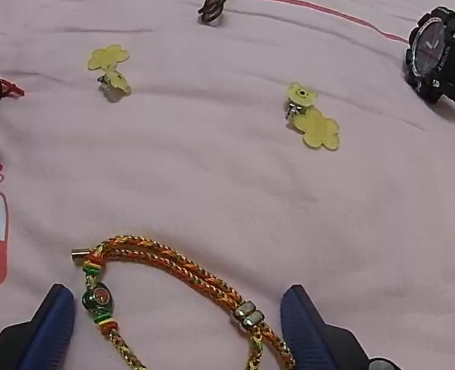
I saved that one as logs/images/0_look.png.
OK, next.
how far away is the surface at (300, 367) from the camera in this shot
91 mm

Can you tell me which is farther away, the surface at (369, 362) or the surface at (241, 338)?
the surface at (241, 338)

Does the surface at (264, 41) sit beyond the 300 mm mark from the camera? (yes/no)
no

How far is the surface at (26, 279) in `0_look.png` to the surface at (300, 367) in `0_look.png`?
89 mm

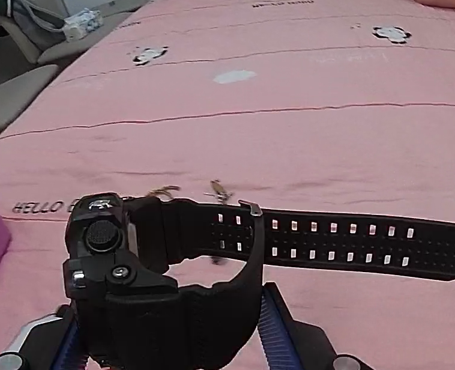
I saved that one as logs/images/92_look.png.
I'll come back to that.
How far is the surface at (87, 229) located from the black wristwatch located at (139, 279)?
22 mm

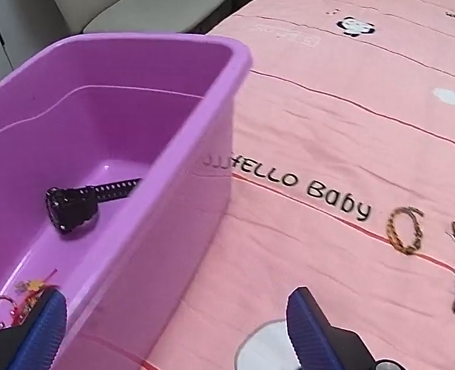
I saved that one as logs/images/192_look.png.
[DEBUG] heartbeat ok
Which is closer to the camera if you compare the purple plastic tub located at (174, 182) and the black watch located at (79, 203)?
the purple plastic tub

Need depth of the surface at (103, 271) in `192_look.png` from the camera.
168 mm

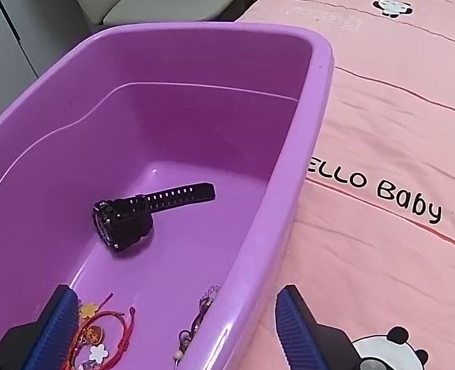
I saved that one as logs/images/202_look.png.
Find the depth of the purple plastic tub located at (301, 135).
203 mm

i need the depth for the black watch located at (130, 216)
359 mm

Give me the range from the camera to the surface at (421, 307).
304 mm

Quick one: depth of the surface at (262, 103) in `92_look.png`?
580 mm

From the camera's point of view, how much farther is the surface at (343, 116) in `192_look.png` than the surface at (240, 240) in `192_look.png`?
145 mm

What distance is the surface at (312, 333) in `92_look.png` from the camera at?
91 mm

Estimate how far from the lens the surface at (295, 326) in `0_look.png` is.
99 mm

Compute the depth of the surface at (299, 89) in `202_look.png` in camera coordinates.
319 mm

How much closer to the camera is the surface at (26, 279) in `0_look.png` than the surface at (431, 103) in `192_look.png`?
467 mm

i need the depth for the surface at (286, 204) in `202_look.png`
174 mm

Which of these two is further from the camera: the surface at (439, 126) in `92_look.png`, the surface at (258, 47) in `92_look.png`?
the surface at (258, 47) in `92_look.png`

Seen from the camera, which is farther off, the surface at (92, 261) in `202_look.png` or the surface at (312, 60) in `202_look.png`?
the surface at (92, 261) in `202_look.png`

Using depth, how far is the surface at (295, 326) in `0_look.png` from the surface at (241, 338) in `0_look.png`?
16 mm

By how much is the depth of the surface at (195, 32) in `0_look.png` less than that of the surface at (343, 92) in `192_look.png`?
402 mm

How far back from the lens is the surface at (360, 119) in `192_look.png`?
540 mm

